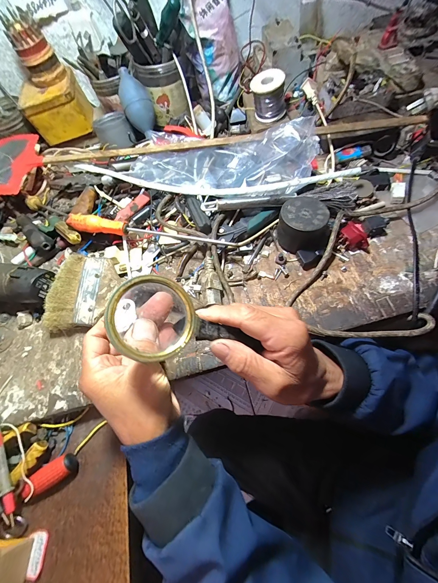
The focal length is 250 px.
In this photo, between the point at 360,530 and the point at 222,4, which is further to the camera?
the point at 222,4

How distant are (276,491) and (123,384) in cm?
43.6

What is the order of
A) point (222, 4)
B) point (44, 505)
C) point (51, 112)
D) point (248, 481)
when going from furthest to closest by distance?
point (248, 481) > point (51, 112) > point (222, 4) > point (44, 505)

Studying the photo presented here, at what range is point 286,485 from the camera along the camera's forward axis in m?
0.469

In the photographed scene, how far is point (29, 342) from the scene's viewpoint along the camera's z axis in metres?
0.340

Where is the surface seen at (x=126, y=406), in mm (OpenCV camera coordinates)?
(-79, 99, 218)

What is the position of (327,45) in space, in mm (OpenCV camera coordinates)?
(194, -441, 455)

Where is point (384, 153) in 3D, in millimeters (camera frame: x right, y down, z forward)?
(249, -208, 383)

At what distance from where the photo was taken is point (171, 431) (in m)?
0.227

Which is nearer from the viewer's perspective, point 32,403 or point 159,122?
point 32,403

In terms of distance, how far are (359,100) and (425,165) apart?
0.138m

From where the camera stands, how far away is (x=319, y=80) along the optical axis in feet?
1.385

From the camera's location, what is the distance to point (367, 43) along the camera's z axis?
44.2 centimetres

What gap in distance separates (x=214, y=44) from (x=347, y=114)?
244mm

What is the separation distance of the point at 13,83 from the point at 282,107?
1.621 feet

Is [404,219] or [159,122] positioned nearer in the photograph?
[404,219]

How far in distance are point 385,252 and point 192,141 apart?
32.2 cm

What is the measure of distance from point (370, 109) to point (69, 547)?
68.4 centimetres

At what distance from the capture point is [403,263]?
0.312 m

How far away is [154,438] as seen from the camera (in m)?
0.214

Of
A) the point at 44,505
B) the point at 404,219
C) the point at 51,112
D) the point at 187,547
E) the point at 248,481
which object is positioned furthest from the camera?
the point at 248,481

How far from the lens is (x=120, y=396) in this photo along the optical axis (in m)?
0.222

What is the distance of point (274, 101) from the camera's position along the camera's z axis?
1.312ft
